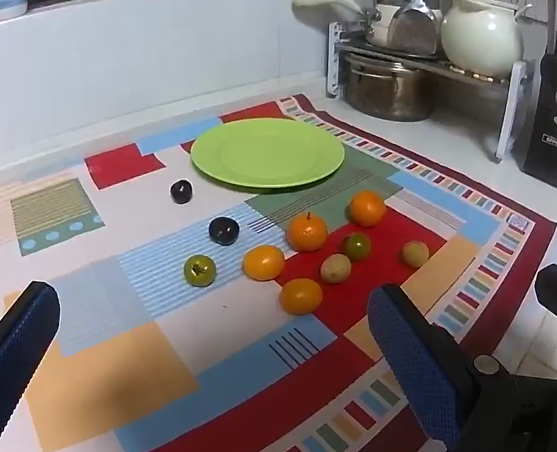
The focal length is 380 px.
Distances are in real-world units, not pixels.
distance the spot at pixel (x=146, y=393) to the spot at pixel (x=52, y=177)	15 inches
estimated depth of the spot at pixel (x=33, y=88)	16 inches
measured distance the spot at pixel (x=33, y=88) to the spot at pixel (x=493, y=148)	30 inches
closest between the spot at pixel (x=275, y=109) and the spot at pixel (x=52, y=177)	the spot at pixel (x=52, y=177)
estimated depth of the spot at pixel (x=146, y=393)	10 inches
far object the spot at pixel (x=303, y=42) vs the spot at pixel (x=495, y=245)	the spot at pixel (x=303, y=42)
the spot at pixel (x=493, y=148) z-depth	24 inches
